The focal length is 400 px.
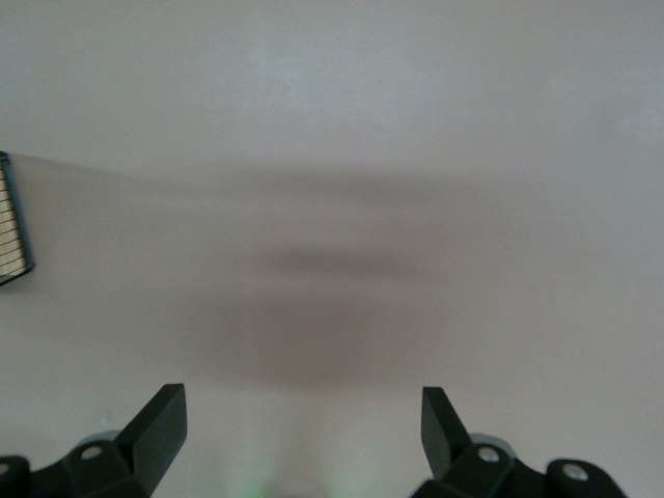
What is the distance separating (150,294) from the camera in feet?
1.84

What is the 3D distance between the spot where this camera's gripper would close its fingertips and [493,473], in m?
0.08

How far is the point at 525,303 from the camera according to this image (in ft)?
1.87

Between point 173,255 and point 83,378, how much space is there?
0.25 meters

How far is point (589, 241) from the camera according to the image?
0.54m

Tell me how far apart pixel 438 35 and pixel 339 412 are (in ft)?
1.77

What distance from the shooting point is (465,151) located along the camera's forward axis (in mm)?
503

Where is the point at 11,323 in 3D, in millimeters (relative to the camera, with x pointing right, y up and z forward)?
(-466, -105, 574)

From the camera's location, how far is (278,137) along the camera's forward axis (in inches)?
19.55

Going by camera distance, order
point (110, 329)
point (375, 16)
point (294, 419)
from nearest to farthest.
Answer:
point (375, 16) → point (110, 329) → point (294, 419)

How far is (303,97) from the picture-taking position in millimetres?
483

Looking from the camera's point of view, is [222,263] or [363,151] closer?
[363,151]

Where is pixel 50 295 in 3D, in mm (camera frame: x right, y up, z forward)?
(-401, -63, 561)

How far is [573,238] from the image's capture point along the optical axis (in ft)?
1.77

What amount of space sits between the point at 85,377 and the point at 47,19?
482mm

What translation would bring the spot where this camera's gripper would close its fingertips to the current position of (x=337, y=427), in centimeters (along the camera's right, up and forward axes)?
(1.6, -22.1, 47.0)

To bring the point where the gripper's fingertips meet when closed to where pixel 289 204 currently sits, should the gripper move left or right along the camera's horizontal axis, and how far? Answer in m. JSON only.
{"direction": "left", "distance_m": 0.047}

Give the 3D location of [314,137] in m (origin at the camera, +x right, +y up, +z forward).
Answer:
(-0.024, 0.140, 0.497)

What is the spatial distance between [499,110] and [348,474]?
1.968 feet

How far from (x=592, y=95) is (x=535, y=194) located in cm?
13.2

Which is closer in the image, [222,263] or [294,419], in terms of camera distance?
[222,263]

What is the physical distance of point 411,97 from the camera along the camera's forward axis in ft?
1.59

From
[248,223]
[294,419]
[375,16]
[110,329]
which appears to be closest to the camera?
[375,16]

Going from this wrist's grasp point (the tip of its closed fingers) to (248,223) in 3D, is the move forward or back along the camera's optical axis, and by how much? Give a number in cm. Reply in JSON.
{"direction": "forward", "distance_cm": 36.6}

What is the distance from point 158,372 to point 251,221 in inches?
11.08

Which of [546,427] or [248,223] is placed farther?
[546,427]

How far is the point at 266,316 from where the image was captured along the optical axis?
573 millimetres
